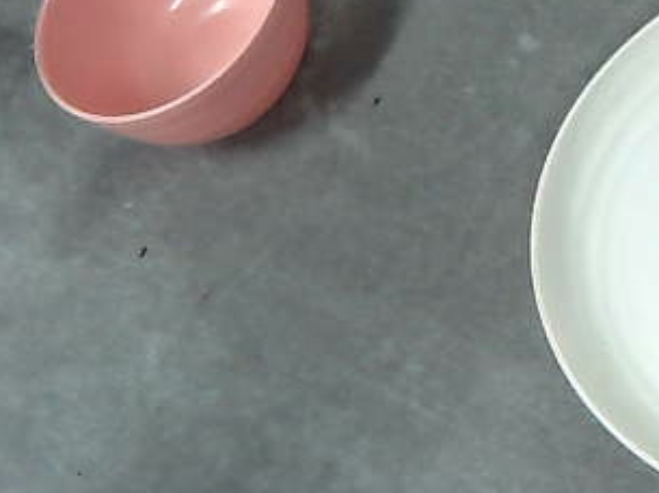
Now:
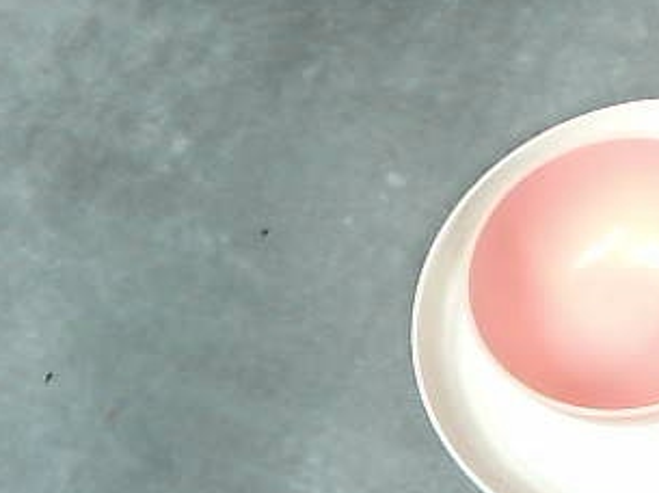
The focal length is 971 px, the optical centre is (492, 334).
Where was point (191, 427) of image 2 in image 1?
[284, 318]
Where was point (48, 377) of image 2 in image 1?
[142, 252]
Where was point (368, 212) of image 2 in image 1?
[494, 82]
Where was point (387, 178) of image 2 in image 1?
[519, 40]
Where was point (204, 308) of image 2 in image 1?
[305, 185]
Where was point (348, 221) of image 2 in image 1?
[471, 91]
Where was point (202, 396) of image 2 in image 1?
[297, 285]
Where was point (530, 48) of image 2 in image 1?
out of view
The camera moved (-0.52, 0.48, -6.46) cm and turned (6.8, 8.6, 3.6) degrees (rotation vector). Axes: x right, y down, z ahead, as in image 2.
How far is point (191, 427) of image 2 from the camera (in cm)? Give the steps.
Same point in image 1: (284, 318)
Lens distortion: small
Without the rotation = (284, 318) rotated by (-6.8, -8.6, -3.6) degrees = (126, 454)
Parallax in x = 126 - 191 = -65 px
Pixels from centre = 126 - 492 = -366 px
Depth = (focal length * move right - pixels from centre * move ahead) / parallax = (971 * (-0.52) - (-366) * (-6.46)) / (-65) = (-504.92 - 2364.36) / (-65) = -2869.28 / (-65) = 44.1 cm
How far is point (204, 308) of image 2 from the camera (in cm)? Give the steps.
Same point in image 1: (305, 185)
Lens distortion: small
Without the rotation = (305, 185) rotated by (-6.8, -8.6, -3.6) degrees = (145, 315)
Parallax in x = 145 - 204 = -59 px
Pixels from centre = 145 - 492 = -347 px
Depth = (focal length * move right - pixels from centre * move ahead) / parallax = (971 * (-0.52) - (-347) * (-6.46)) / (-59) = (-504.92 - 2241.62) / (-59) = -2746.54 / (-59) = 46.6 cm
